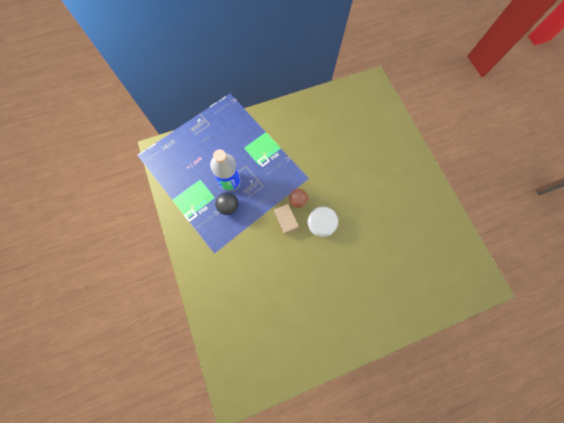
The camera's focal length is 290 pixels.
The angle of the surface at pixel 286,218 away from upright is 90°.
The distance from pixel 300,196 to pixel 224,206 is 21.4 cm.
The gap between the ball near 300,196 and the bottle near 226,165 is 15.5 cm.
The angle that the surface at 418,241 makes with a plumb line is 90°.
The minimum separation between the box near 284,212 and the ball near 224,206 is 10.3 cm.
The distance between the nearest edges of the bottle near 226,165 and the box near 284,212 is 13.3 cm.
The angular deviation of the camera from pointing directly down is 16°.
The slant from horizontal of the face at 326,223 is 0°.
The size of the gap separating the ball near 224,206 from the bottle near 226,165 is 1.5 cm.
